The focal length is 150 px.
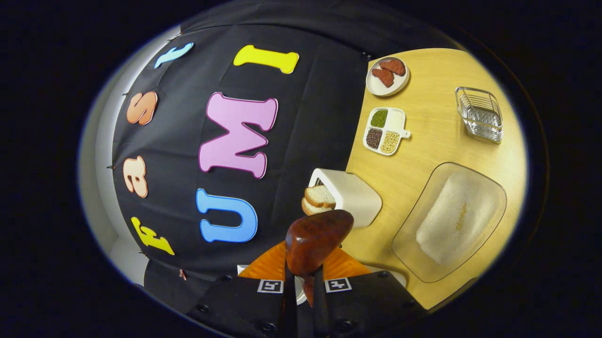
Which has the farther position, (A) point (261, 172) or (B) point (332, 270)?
(A) point (261, 172)

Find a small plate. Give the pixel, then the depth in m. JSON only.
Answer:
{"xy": [387, 75], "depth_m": 0.339}

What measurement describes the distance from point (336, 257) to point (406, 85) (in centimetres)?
51.0

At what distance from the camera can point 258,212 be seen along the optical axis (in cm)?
64.6

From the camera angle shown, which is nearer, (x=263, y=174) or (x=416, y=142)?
(x=416, y=142)

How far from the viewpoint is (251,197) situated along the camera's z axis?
622 mm

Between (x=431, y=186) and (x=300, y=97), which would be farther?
(x=300, y=97)

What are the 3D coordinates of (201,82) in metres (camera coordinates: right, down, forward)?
(-0.448, -0.459, 0.435)

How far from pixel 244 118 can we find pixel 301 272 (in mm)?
605

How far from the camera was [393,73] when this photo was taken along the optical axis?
0.318m

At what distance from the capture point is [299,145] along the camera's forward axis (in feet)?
2.037

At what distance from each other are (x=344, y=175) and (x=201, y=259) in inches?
35.52

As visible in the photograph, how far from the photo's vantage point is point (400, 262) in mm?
268

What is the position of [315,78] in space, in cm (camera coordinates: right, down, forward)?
(5.9, -48.5, 55.6)

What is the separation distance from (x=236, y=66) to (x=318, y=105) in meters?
0.436

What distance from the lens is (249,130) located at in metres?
0.554

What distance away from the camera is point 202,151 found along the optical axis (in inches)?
20.40

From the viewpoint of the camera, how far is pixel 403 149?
337mm

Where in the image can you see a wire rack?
(479,114)

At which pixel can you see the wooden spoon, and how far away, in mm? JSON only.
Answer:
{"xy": [316, 239], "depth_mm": 74}
